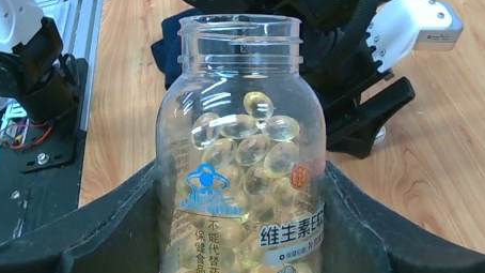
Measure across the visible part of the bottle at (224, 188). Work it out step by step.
Real size ~ 4.3 cm
Endpoints: (160, 188), (319, 188)
Size in the image = 319 - 160 = 159 px
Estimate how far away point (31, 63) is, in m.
0.473
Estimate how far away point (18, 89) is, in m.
0.490
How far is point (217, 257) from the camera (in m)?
0.104
